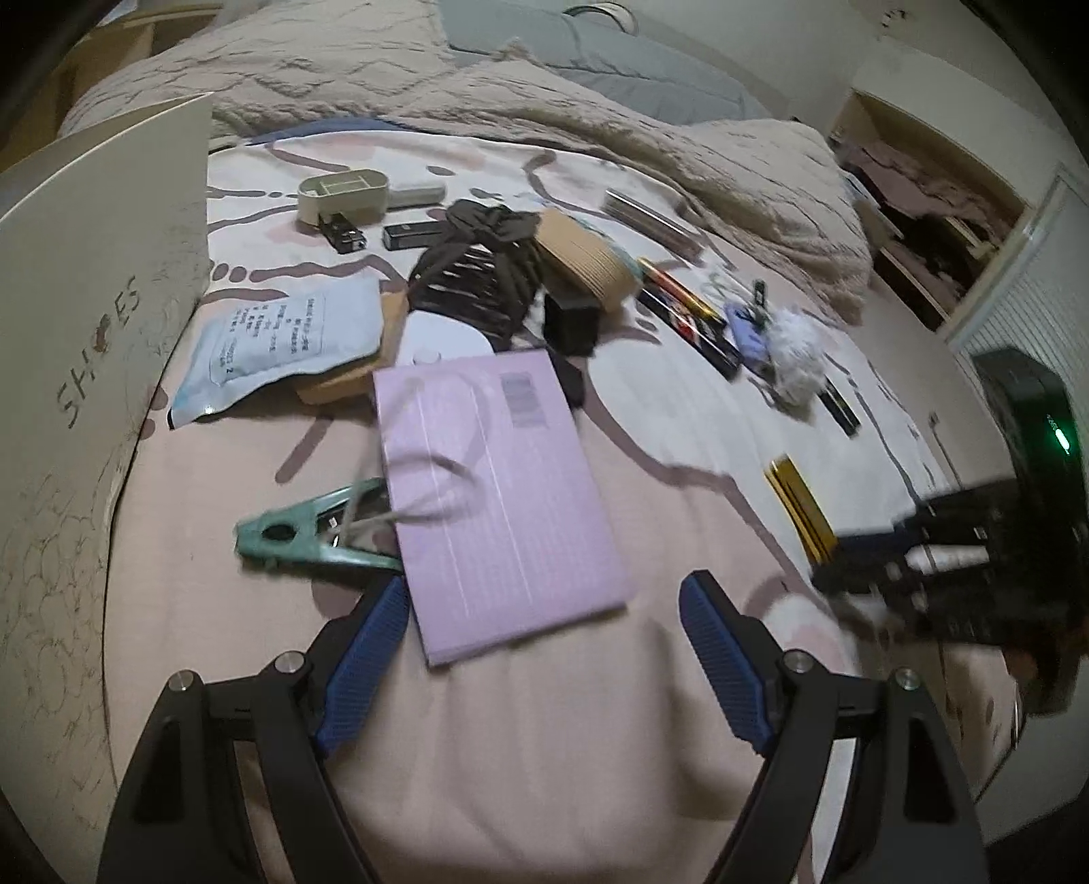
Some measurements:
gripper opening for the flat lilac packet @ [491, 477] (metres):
0.063
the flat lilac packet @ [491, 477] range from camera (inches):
5.0
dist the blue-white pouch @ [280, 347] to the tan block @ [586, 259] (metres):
0.156
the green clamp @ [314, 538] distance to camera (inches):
4.2
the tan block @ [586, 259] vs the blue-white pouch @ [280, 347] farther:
tan block
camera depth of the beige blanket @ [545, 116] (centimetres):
35.3
